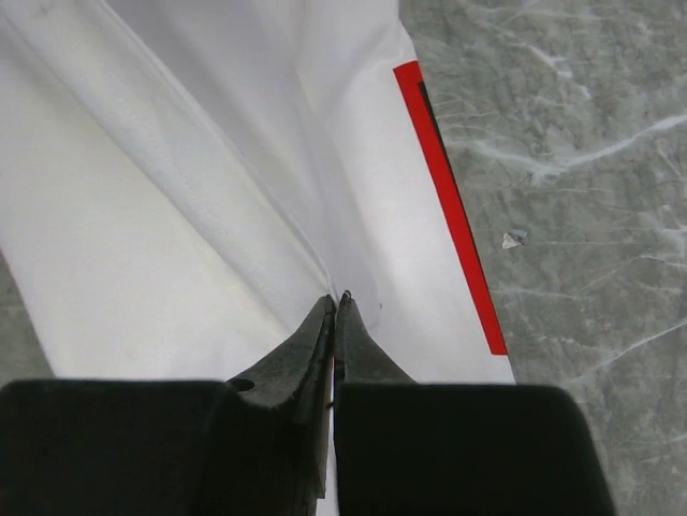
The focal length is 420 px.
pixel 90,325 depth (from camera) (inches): 8.2
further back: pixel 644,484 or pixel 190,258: pixel 644,484
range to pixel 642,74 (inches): 8.7
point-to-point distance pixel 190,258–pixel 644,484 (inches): 11.3
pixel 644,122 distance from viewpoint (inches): 8.8
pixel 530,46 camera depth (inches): 8.5
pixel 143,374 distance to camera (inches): 8.3
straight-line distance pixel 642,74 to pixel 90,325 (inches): 12.3
